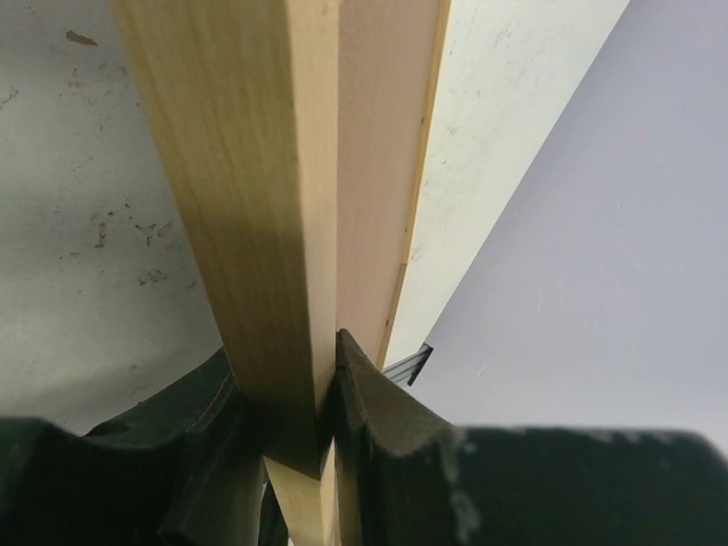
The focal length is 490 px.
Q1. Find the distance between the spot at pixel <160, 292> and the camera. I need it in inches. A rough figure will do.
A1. 12

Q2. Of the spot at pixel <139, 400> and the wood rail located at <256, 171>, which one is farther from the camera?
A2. spot at pixel <139, 400>

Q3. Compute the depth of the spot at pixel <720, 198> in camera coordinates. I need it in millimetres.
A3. 719

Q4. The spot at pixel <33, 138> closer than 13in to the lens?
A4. yes

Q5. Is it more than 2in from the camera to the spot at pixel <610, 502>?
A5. no

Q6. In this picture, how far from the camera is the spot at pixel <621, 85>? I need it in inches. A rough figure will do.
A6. 30

